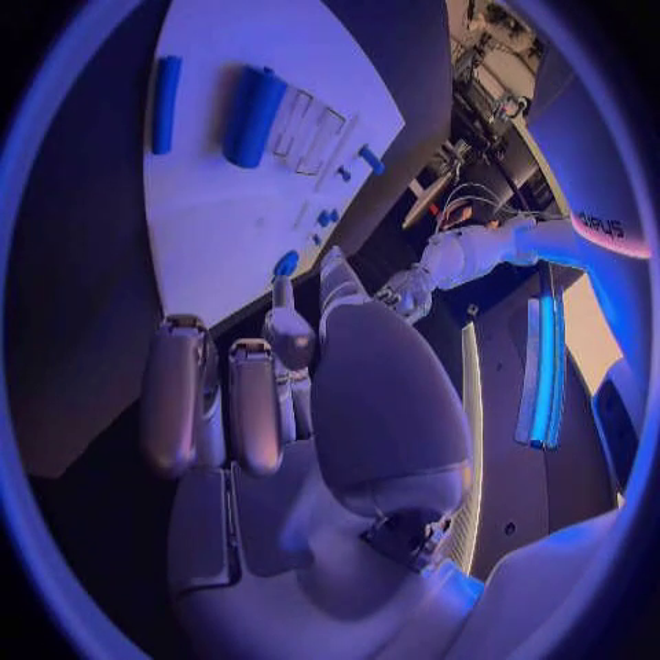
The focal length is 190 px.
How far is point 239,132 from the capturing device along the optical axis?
97 mm

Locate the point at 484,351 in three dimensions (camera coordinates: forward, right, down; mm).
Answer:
(1879, 2057, 239)

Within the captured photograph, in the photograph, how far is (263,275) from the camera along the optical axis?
34.9 centimetres

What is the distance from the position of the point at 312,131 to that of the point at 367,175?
239 mm

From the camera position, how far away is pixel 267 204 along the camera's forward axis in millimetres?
211

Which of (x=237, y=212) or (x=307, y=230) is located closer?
(x=237, y=212)

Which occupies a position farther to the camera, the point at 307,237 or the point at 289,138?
the point at 307,237

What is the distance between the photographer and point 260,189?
0.183 meters

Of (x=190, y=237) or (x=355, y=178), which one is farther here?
(x=355, y=178)

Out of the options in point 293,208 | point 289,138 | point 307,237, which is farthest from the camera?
point 307,237

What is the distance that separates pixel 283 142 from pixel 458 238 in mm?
419

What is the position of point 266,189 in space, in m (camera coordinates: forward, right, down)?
(0.189, -0.070, -0.131)

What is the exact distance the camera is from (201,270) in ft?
0.654

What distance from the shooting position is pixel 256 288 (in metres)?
0.364

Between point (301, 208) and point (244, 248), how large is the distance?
0.345 feet

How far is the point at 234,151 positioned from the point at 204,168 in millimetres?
34

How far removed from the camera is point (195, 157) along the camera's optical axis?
101 mm

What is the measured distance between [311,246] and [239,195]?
265mm

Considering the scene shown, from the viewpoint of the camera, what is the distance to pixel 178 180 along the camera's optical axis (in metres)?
0.102

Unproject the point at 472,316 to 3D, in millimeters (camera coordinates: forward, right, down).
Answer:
(2377, 2294, -142)

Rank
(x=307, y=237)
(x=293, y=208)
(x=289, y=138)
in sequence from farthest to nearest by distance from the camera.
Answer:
(x=307, y=237)
(x=293, y=208)
(x=289, y=138)

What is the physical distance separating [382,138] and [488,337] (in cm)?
267.4

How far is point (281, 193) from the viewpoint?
0.701 ft
